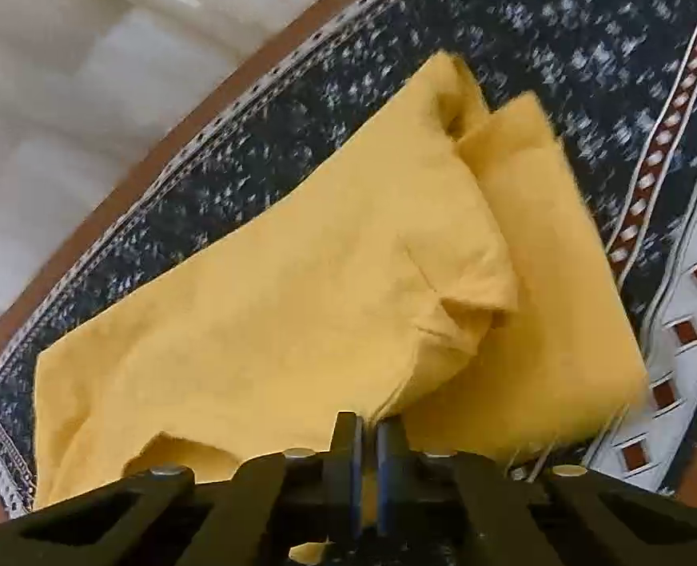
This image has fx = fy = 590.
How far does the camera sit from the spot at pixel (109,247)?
About 48.7 centimeters.
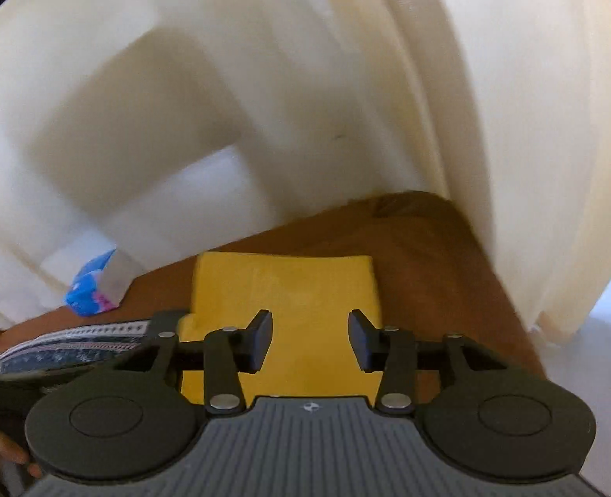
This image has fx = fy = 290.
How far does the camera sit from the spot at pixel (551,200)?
About 27.6 centimeters.
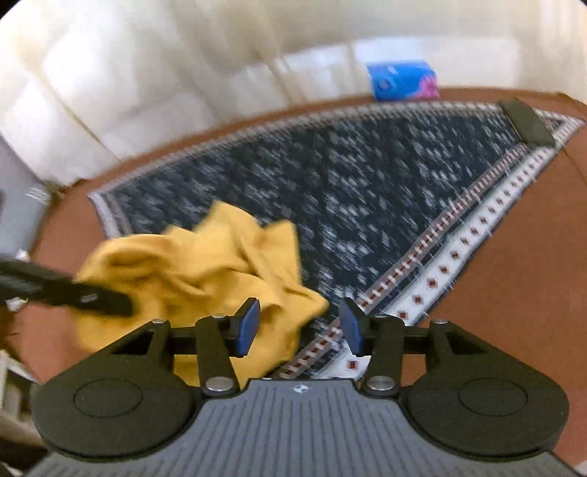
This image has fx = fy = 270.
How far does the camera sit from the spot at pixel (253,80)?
About 49.7 centimeters.
